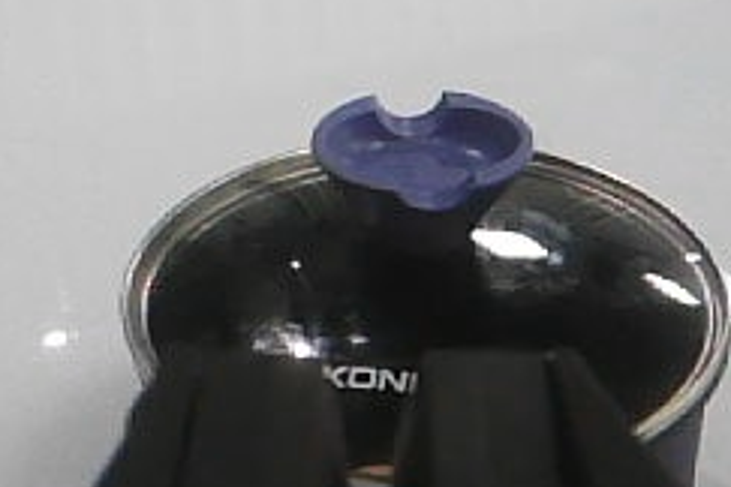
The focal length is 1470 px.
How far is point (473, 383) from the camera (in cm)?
11.1
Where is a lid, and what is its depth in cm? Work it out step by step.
Pixel: (401, 238)
Opposite edges: (132, 336), (691, 233)
Apparent size = sqrt((691 - 132)^2 + (336 - 233)^2) = 568 px
Real size: about 16.5 cm
Distance = focal length * real size / apparent size = 1470 * 16.5 / 568 = 42.7 cm
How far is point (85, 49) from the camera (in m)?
0.773
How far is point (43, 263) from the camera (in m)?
0.594
